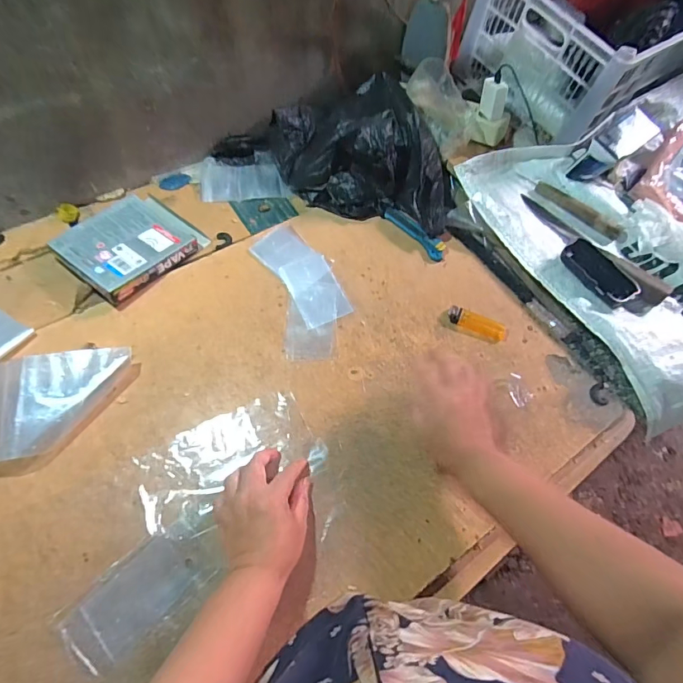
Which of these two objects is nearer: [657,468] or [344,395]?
[344,395]

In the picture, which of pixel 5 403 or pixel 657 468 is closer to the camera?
pixel 5 403

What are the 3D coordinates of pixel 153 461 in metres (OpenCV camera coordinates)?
(-0.205, 0.130, 0.521)

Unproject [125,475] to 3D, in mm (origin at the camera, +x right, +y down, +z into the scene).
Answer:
(-232, 144, 518)

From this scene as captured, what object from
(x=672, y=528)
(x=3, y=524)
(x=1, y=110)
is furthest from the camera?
(x=672, y=528)

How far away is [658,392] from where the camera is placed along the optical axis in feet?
1.806

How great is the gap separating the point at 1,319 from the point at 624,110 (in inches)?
38.37

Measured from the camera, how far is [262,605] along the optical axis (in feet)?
1.283

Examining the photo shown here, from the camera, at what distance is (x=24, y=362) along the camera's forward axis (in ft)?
1.745

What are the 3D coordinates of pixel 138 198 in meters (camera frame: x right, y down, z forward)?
(-0.306, -0.220, 0.694)

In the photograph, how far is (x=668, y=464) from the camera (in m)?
1.326

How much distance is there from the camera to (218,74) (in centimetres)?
63.9

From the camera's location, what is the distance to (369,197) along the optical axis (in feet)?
2.261

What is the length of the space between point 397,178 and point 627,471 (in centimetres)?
120.5

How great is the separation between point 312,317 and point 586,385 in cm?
37.1

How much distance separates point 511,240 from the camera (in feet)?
2.091

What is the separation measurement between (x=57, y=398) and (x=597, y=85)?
810 mm

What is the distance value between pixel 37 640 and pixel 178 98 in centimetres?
64.9

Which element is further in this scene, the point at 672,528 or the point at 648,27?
the point at 672,528

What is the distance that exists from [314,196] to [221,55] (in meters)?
0.229

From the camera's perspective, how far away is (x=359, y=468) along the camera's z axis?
51.7 cm

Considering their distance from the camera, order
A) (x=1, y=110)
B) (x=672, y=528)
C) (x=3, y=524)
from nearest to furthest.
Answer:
1. (x=3, y=524)
2. (x=1, y=110)
3. (x=672, y=528)

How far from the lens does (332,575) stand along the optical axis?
0.468 metres
